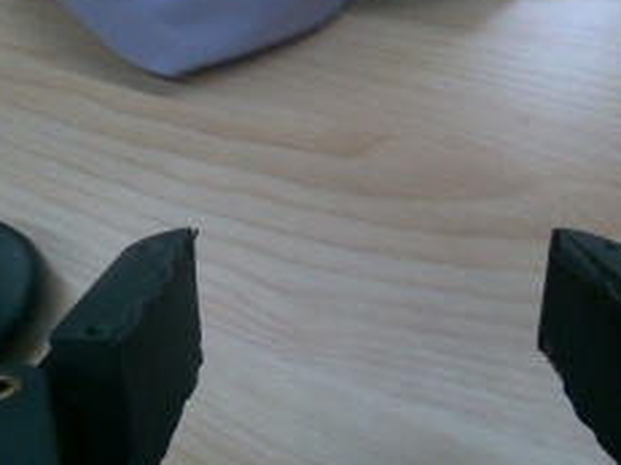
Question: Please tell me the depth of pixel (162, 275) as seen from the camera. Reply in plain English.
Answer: Estimated at 8.4 centimetres.

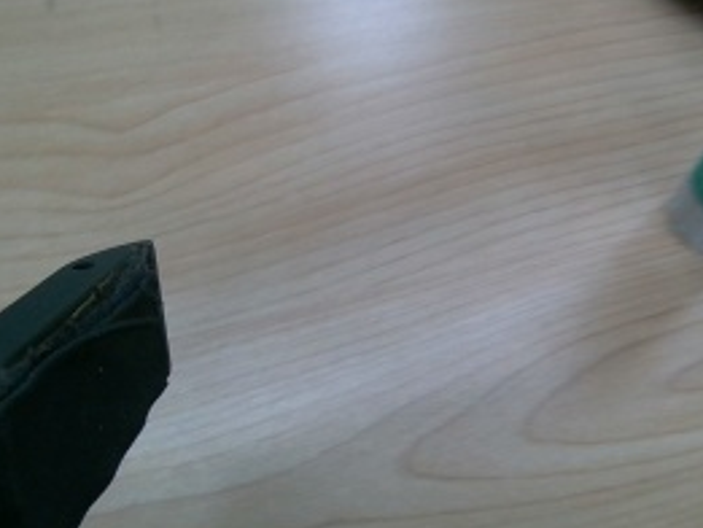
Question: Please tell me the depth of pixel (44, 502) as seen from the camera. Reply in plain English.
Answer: Estimated at 6.4 centimetres.

